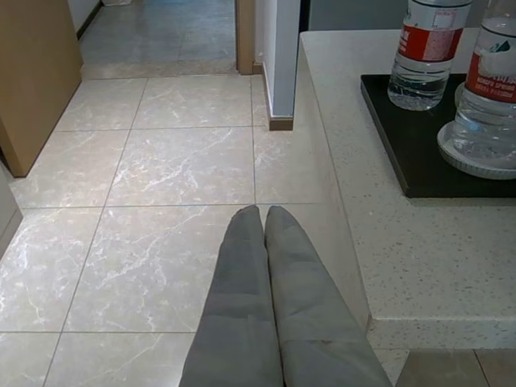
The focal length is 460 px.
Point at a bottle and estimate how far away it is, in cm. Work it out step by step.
Position in the image: (446, 24)
Opposite edges: (401, 36), (455, 53)
Size in pixels = √((455 − 401)² + (53 − 36)²) = 57 px
Actual size ≈ 6.3 cm
Depth = focal length × actual size ÷ size in pixels = 460 × 6.3 ÷ 57 = 50.8 cm
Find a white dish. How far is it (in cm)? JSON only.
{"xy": [477, 169], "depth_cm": 45.4}
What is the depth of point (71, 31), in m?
2.729
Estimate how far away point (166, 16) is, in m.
3.811
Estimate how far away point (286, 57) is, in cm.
203.1
